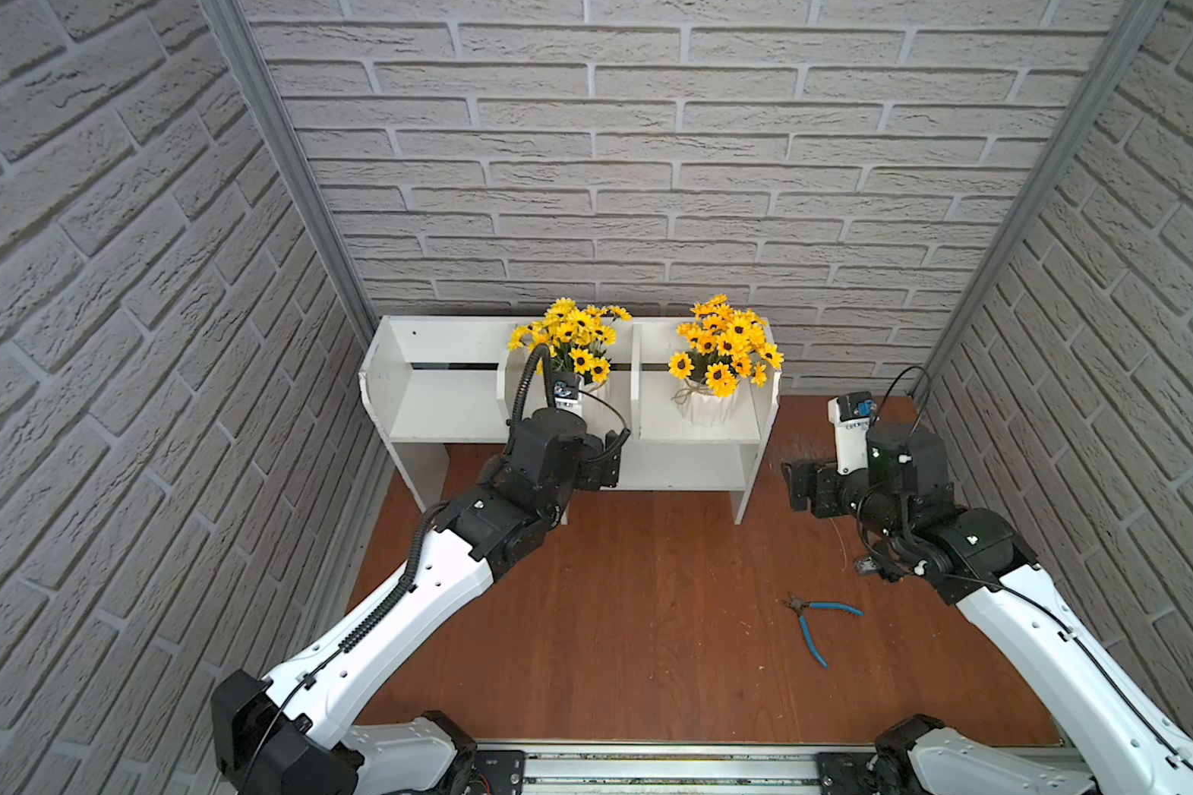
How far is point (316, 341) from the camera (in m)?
0.970
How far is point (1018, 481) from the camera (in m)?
0.957
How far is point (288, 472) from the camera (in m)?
0.891
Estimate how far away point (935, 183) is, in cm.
91.5
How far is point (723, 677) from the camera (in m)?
0.849
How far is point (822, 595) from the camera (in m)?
0.936
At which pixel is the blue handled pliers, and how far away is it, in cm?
(800, 607), 91.7 cm
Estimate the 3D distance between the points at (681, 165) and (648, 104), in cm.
10.5
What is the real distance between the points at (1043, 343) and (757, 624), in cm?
65.6
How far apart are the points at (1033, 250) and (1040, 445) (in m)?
0.333
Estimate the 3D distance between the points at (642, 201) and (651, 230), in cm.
5.9
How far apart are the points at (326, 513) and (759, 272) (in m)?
0.930
